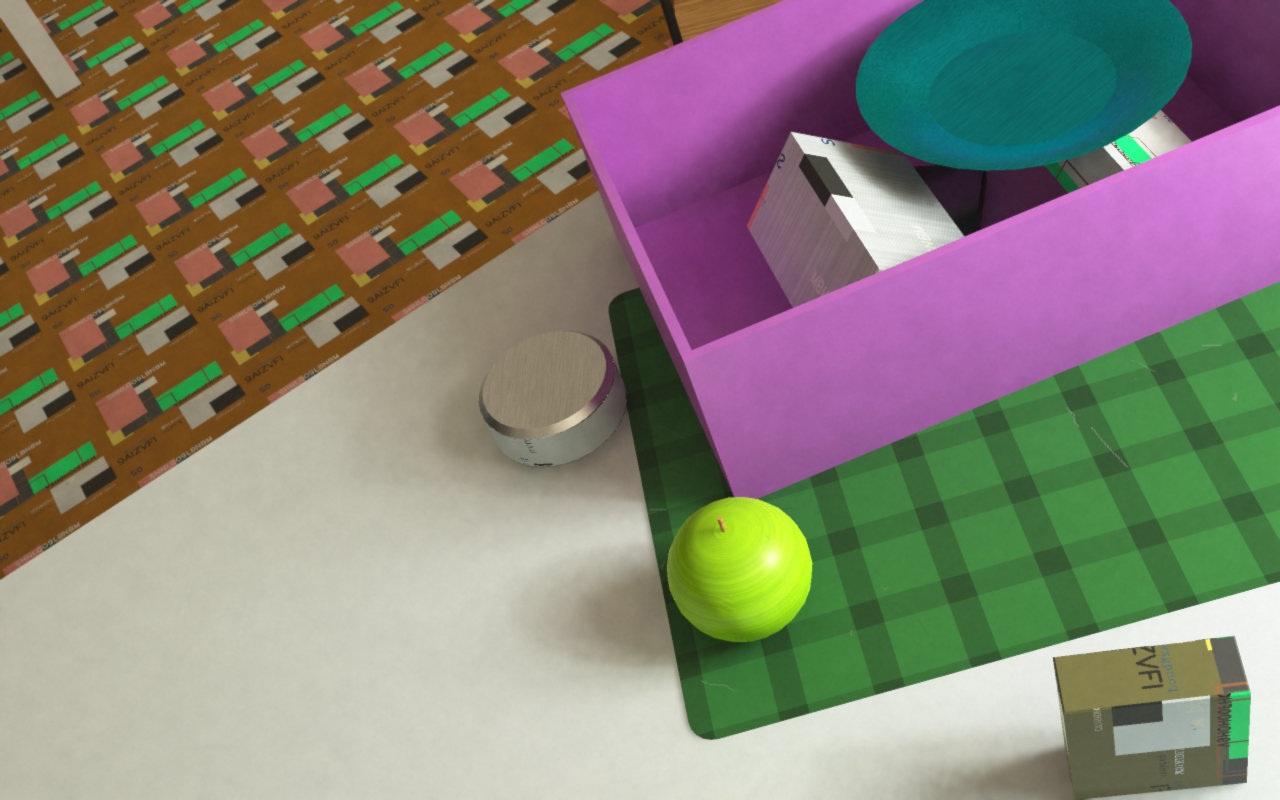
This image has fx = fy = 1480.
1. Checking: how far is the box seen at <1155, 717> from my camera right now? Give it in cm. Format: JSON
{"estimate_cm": 60.4}
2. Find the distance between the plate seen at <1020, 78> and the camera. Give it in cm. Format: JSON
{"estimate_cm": 86.0}
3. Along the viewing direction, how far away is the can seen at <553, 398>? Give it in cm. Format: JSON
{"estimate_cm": 86.4}
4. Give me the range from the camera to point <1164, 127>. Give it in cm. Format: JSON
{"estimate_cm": 86.8}
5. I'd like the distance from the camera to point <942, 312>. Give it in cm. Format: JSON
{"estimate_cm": 76.0}
